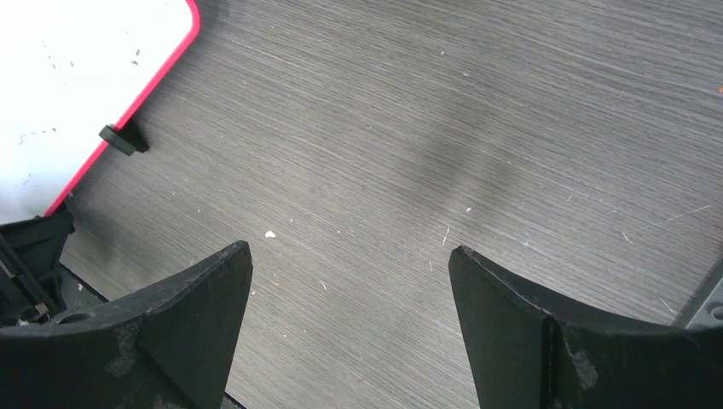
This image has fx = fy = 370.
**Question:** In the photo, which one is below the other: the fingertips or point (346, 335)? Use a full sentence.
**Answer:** In the photo, point (346, 335) is below the fingertips.

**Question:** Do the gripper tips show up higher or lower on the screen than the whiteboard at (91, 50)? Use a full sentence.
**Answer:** The gripper tips are lower in the photo.

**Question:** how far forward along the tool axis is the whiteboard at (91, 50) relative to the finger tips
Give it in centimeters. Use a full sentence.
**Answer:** The approach-axis offset between the TCP and the whiteboard at (91, 50) is 18.9 cm.

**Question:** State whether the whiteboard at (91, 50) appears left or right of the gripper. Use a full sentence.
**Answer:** Relative to the gripper, the whiteboard at (91, 50) is on the left.

